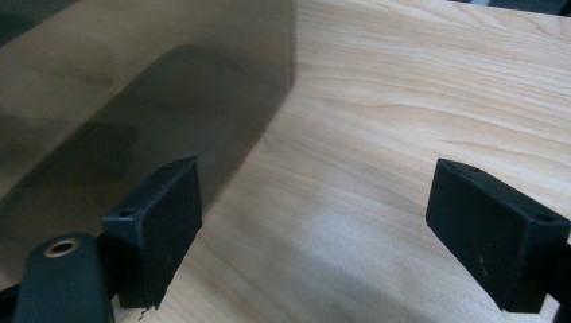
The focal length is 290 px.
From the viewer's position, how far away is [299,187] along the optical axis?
6.21 inches

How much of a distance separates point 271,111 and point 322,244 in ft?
0.306

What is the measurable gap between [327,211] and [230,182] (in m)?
0.057

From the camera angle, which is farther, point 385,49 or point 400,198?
point 385,49

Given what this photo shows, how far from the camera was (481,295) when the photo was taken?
4.67 inches

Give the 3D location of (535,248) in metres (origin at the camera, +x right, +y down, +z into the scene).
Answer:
(0.053, 0.018, 0.061)

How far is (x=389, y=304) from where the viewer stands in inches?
4.76

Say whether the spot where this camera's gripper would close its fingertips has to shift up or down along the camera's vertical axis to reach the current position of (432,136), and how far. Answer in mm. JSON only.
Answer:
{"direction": "up", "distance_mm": 21}

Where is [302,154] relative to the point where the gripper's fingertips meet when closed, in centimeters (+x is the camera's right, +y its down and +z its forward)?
(0.1, -1.1, 5.7)

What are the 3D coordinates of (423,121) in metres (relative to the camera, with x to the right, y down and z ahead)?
(0.082, -0.023, 0.172)

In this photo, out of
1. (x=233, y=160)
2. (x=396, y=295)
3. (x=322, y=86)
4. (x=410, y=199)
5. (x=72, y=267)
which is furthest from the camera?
(x=322, y=86)

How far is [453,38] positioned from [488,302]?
0.584 feet

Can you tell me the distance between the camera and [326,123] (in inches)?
7.11

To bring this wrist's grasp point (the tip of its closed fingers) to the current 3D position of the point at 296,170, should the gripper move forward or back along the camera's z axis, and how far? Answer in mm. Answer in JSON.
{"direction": "forward", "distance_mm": 52}

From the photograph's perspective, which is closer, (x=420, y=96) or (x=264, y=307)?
(x=264, y=307)

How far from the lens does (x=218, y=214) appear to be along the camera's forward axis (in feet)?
0.508

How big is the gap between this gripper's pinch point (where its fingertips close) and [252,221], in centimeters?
5.2

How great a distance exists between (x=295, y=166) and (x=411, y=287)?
8.1 centimetres

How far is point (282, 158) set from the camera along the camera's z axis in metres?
0.170

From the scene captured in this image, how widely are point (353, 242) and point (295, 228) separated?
2.8 cm

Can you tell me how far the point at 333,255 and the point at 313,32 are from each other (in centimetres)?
17.8

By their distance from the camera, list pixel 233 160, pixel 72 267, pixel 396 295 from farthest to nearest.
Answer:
1. pixel 233 160
2. pixel 396 295
3. pixel 72 267

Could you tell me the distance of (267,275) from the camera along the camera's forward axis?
5.28 inches

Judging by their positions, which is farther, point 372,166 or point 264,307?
point 372,166

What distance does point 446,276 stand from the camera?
12.4 cm

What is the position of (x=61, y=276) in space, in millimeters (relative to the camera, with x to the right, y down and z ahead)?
(-40, 21, 52)

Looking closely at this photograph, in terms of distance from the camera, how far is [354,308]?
4.80 inches
